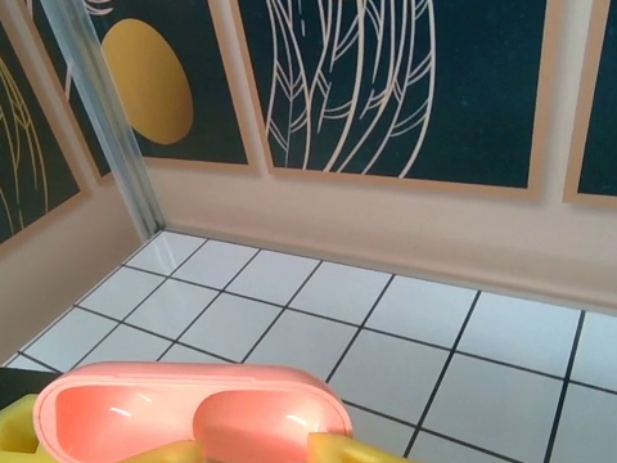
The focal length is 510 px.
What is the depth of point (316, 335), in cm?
57.4
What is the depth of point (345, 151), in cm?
60.5
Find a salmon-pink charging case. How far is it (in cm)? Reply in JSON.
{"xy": [103, 413], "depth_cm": 10.0}
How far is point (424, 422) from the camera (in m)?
0.455
